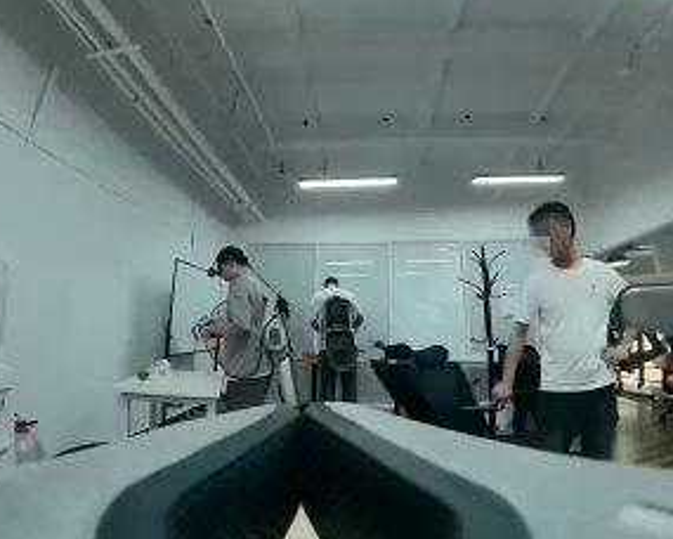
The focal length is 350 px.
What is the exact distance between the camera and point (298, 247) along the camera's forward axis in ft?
17.392

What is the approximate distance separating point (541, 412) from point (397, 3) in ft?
10.370

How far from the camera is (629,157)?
4.178 m

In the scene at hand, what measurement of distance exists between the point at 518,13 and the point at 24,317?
450.9 centimetres

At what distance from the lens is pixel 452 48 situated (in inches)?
116.00

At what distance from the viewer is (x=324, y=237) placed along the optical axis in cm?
529.3

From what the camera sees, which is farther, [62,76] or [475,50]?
[475,50]

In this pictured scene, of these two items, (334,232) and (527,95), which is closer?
(527,95)

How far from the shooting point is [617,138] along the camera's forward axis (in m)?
4.327

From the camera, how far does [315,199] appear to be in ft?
17.697

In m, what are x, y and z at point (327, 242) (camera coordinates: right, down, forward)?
(-0.138, -0.403, 5.282)

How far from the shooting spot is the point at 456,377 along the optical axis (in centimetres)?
239.8

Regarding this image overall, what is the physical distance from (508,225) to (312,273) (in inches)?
119.69

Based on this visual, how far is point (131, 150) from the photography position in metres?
2.702

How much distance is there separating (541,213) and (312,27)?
8.375 feet

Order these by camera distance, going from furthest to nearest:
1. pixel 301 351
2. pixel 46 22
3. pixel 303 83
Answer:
pixel 301 351 → pixel 303 83 → pixel 46 22

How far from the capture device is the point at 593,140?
4.226 meters

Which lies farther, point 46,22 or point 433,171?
point 433,171

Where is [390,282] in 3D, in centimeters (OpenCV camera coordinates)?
(78.2, 19.1, 512.7)

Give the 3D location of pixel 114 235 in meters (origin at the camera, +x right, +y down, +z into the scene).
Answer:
(-1.779, -0.253, 2.535)

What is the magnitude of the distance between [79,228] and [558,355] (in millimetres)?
2997

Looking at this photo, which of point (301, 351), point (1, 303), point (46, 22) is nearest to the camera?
point (1, 303)

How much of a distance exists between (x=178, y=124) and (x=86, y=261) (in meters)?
1.359
